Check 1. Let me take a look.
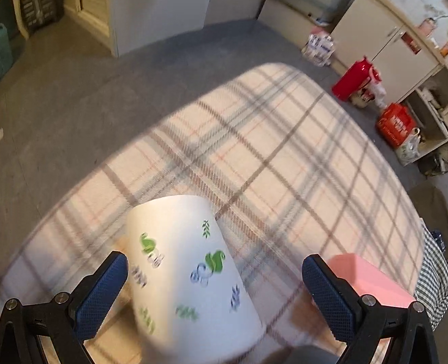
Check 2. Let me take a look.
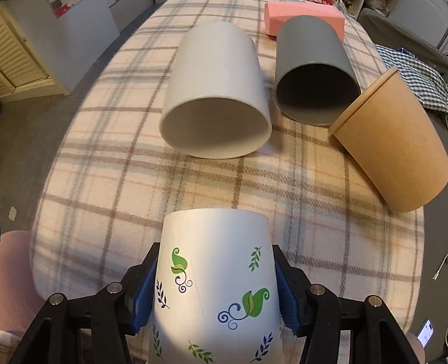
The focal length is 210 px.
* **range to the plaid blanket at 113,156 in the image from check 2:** 16.7 cm.
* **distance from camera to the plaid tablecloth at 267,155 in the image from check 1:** 18.8 cm.
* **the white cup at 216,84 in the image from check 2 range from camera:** 10.5 cm.
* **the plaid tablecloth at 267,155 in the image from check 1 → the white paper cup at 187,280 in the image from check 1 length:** 13.6 cm.
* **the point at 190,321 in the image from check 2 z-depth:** 6.2 cm.
